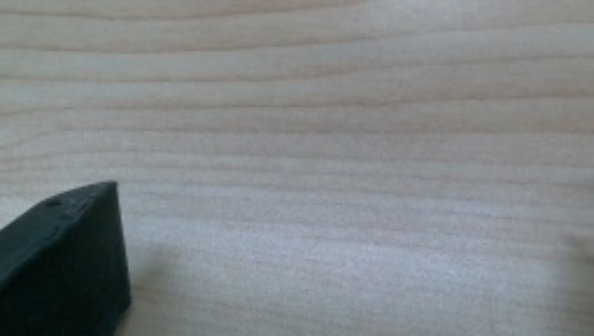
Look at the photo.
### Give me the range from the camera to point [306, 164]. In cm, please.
It's 10.9 centimetres away.

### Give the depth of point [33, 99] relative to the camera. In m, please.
0.121 metres from the camera.

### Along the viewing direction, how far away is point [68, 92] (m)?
Maybe 0.121 metres.

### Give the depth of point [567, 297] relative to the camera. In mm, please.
I'd say 93 millimetres.

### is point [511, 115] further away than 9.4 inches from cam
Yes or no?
no

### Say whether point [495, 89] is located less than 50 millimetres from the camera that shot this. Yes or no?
no

